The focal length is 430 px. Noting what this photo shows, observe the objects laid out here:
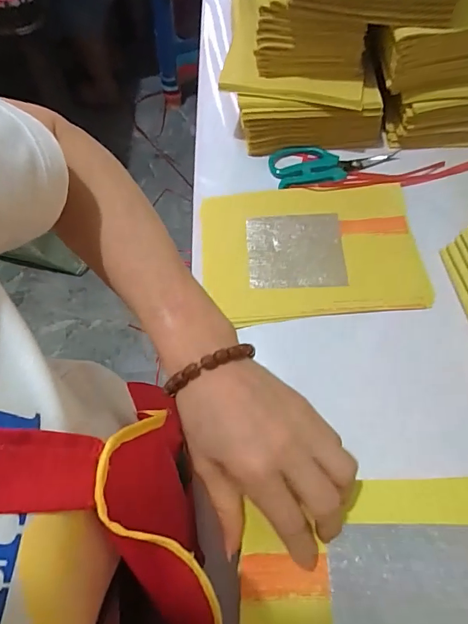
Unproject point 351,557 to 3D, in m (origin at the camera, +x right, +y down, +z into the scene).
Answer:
(0.071, 0.148, 0.261)

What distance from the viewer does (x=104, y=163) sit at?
305mm

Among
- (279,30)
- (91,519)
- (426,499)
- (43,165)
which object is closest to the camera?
(91,519)

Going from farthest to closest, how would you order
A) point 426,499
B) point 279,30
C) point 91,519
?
1. point 279,30
2. point 426,499
3. point 91,519

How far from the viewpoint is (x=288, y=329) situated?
43.4 centimetres

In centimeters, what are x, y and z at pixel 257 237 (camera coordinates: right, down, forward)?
(2.6, -8.3, 48.1)

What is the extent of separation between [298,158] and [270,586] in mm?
457

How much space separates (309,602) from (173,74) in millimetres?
2000

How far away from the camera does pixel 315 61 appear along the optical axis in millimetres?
479

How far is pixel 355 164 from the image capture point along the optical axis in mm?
527

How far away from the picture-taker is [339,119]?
1.639 feet

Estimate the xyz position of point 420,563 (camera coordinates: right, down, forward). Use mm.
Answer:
(112, 151, 260)

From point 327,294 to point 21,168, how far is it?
0.315 m

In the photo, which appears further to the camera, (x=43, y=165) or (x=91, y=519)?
(x=43, y=165)

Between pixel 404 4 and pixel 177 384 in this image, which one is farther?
pixel 404 4

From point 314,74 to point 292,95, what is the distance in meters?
0.042

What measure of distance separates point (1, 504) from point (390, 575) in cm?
22.9

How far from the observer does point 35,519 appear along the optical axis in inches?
5.44

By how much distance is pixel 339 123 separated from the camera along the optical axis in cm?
50.4

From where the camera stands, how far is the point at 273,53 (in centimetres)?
47.4

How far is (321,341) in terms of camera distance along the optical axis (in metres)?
0.429

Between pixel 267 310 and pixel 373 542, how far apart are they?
0.234 metres

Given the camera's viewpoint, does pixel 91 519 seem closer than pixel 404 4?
Yes
